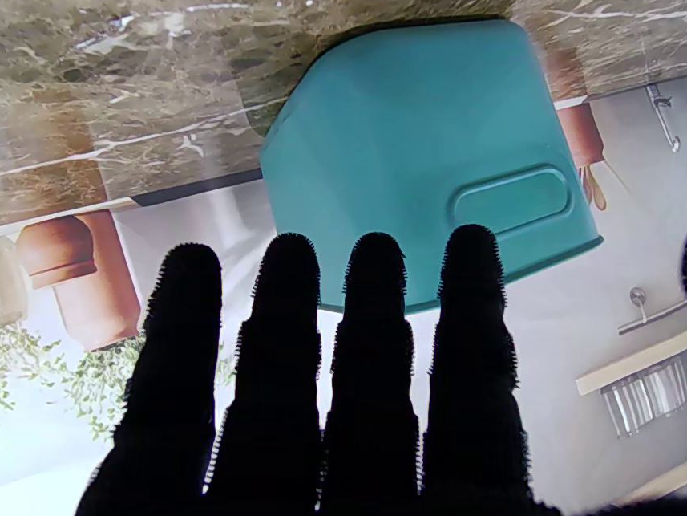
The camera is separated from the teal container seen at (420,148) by 21.8 cm.
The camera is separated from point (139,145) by 31.8 cm.
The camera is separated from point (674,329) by 71.0 cm.
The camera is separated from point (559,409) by 64.9 cm.
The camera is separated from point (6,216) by 41.5 cm.
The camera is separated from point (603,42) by 36.6 cm.
